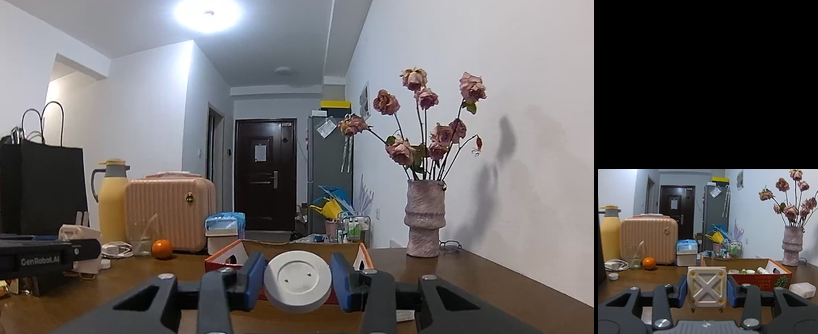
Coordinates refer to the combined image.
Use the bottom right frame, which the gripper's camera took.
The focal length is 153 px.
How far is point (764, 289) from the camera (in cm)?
47.4
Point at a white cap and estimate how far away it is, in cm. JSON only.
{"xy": [613, 276], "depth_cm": 49.5}
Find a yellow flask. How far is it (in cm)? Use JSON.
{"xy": [610, 236], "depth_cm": 66.9}
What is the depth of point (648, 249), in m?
0.704
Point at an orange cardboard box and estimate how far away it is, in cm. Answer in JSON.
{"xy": [760, 282], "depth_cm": 46.8}
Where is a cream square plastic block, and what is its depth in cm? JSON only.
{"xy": [706, 287], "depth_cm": 12.8}
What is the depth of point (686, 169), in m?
4.452
